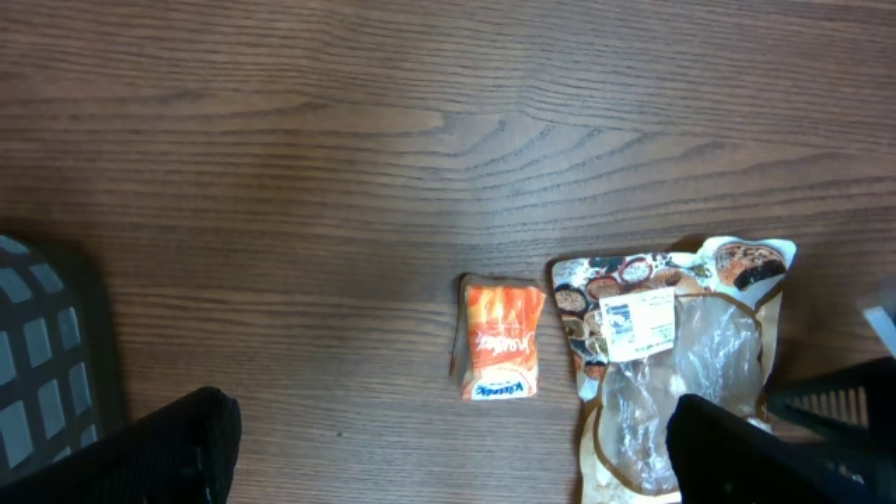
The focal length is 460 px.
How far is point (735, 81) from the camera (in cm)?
29.7
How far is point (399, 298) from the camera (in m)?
0.30
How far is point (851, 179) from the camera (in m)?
0.31
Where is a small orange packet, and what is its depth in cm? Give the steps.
Location: (501, 301)
Edges: (492, 399), (503, 279)
Size in the image = √((503 - 492)² + (399 - 279)²) = 121 px
Physical size ≈ 7.5 cm
Depth = focal length · physical size / size in the image = 460 · 7.5 / 121 = 28.5 cm
